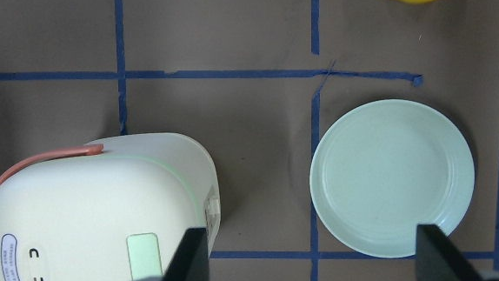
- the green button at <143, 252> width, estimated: 0.026 metres
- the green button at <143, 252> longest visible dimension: 0.037 metres
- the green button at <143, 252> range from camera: 0.335 metres
